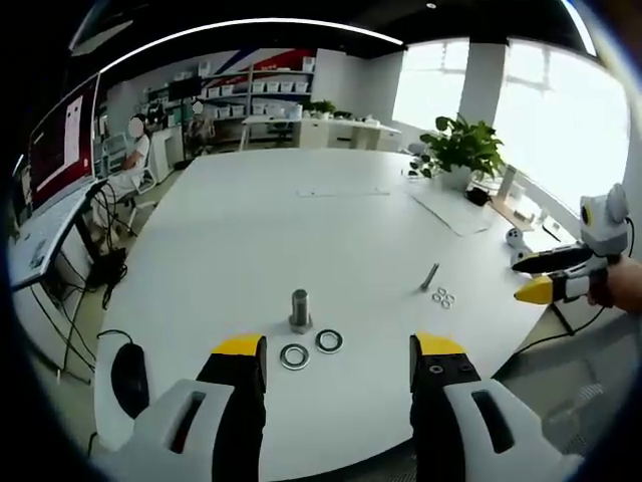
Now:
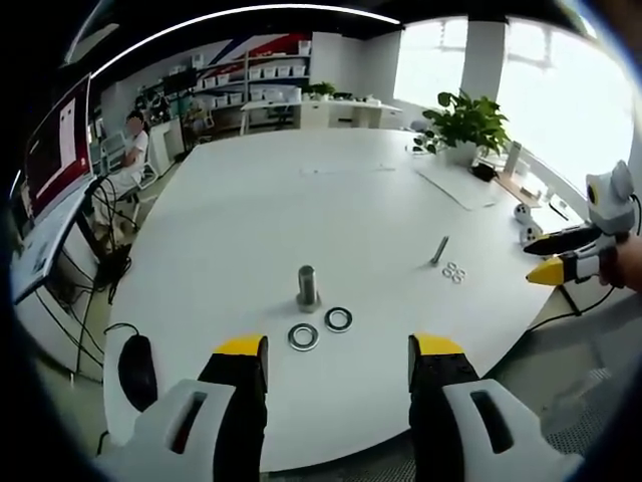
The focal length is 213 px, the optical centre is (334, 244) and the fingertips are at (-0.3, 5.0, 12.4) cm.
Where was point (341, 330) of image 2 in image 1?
[331, 352]
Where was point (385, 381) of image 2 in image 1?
[379, 396]
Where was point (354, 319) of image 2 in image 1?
[344, 342]
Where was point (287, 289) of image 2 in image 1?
[279, 310]
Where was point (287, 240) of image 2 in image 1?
[281, 261]
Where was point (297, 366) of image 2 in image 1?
[289, 382]
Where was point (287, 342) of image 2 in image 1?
[279, 360]
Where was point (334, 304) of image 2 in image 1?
[325, 326]
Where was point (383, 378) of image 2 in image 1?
[377, 393]
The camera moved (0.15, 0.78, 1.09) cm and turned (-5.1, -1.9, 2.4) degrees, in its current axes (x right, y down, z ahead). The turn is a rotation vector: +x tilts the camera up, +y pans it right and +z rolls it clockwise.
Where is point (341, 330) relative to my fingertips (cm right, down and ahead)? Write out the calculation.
Same point in image 1: (331, 352)
Lens distortion: small
With the camera's turn undone = (331, 352) rotated by (5.1, 1.9, -2.4) degrees = (342, 329)
Shift in x = 342 - 341 = 1 px, too small to triangulate
Estimated depth ~ 24.6 cm
Right of the camera ~ 0.9 cm
Down from the camera ~ 10.6 cm
From the fingertips = (right, down, depth) - fingertips = (0.9, 10.6, 24.6) - (-0.3, 5.0, 12.4) = (1.2, 5.6, 12.2) cm
If I closed now, would that point be between the fingertips? no
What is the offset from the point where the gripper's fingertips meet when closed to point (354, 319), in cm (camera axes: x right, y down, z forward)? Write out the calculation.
Same point in image 1: (344, 342)
Lens distortion: small
With the camera's turn undone = (344, 342) rotated by (5.1, 1.9, -2.4) degrees = (354, 319)
Shift in x = 354 - 354 = 0 px, too small to triangulate
Estimated depth ~ 25.8 cm
Right of the camera ~ 2.6 cm
Down from the camera ~ 9.6 cm
From the fingertips = (right, down, depth) - fingertips = (2.6, 9.6, 25.8) - (-0.3, 5.0, 12.4) = (2.9, 4.6, 13.4) cm
If I closed now, would that point be between the fingertips? no
